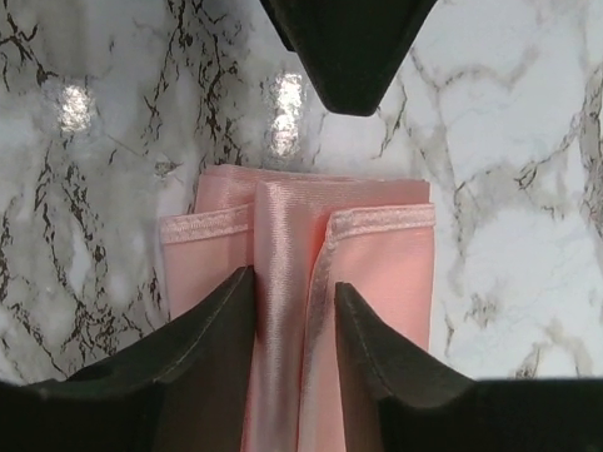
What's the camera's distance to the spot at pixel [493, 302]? 8.2 in
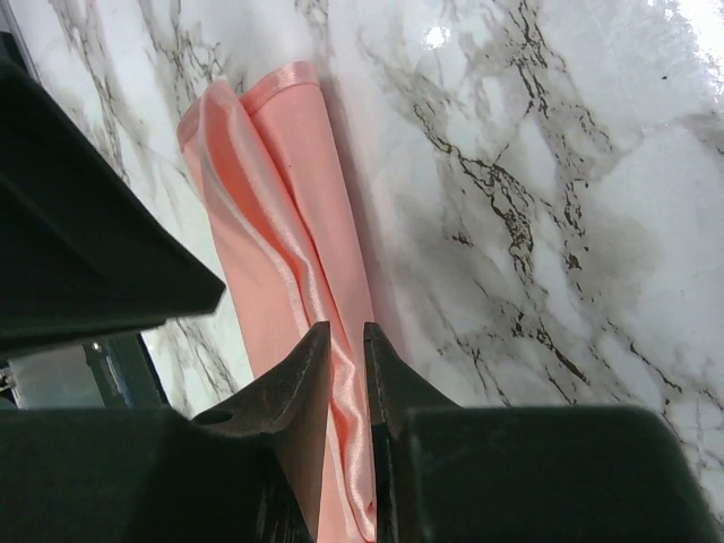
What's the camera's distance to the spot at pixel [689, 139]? 4.2 in
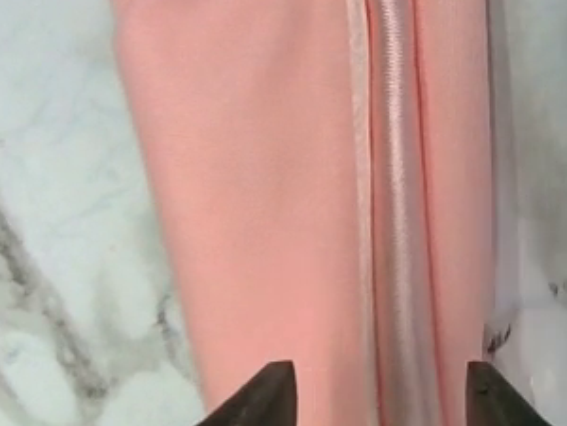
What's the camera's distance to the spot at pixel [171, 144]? 7.3 in
